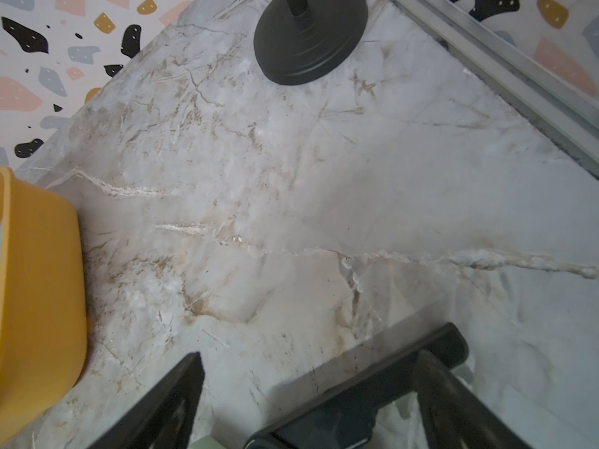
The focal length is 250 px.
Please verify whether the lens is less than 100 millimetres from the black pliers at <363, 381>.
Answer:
Nope
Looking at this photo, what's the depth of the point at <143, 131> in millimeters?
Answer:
318 millimetres
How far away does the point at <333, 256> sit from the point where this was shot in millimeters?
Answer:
181 millimetres
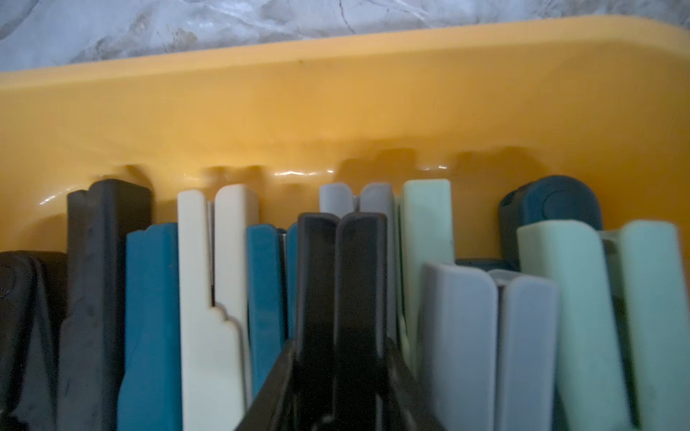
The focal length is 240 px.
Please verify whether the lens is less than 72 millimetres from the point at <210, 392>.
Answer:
Nope
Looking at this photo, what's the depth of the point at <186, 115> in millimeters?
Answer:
106 millimetres
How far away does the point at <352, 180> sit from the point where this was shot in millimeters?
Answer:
142 millimetres
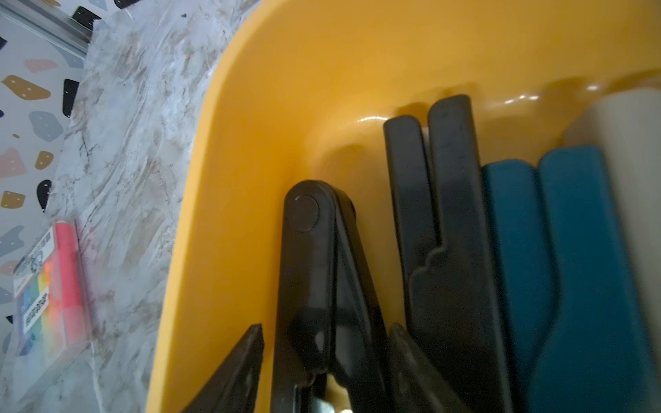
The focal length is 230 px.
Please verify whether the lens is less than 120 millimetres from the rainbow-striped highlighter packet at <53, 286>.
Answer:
Nope
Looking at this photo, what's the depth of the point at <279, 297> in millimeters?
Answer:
100 millimetres
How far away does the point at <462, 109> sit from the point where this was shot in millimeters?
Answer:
91 millimetres
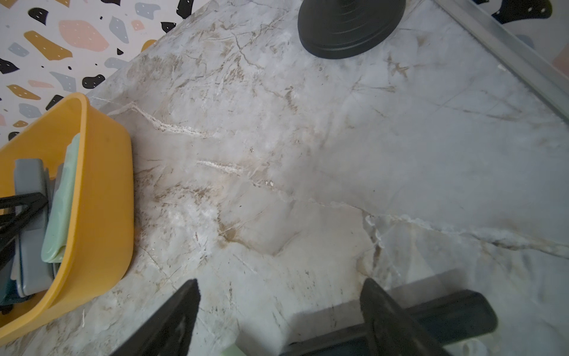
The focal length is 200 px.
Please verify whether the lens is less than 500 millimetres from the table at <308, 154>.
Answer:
Yep
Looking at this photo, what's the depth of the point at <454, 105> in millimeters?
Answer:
164 millimetres
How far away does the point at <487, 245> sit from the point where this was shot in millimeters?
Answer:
133 millimetres
